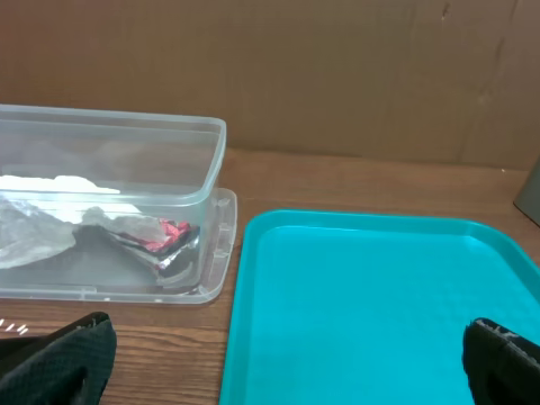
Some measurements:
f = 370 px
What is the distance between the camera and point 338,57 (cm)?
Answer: 52.5
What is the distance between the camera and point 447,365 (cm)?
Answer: 27.3
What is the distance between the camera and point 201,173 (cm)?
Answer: 42.9
